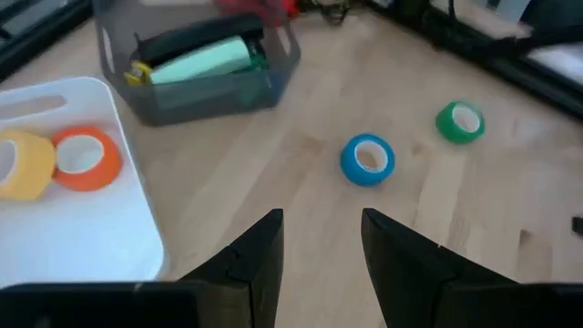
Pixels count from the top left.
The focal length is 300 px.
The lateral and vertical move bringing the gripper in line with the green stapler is 5 in left and 2 in up.
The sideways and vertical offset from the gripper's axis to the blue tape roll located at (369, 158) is 3 in right and 2 in down.
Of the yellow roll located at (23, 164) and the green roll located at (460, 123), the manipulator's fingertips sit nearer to the yellow roll.
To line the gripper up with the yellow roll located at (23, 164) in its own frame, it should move 10 in left and 1 in down.
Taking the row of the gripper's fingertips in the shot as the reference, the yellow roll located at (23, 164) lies above it.
